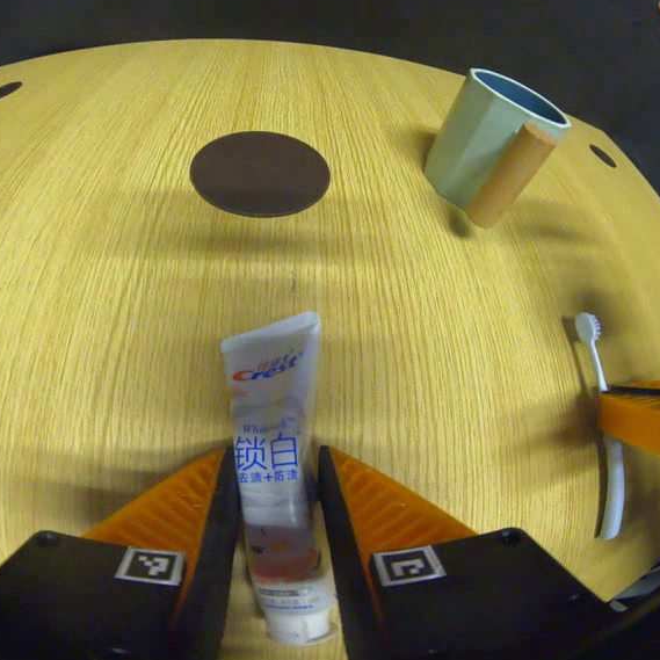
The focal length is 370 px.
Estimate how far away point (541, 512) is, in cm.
13.1
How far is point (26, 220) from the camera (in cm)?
19.1
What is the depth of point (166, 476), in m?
0.13
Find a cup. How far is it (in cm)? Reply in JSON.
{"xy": [491, 149], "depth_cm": 18.5}
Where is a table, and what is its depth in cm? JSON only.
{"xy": [1, 312], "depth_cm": 16.0}
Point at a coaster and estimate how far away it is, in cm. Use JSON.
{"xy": [260, 172], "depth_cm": 22.5}
